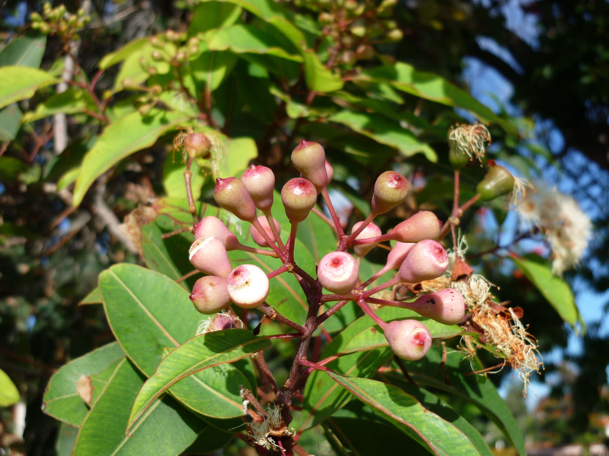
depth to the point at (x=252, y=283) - 22.3 centimetres.
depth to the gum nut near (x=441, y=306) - 23.4 centimetres.
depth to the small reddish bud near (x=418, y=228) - 23.4 centimetres.
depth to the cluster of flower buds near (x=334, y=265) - 22.0 centimetres.
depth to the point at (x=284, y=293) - 32.0 centimetres.
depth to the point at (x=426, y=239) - 23.3 centimetres.
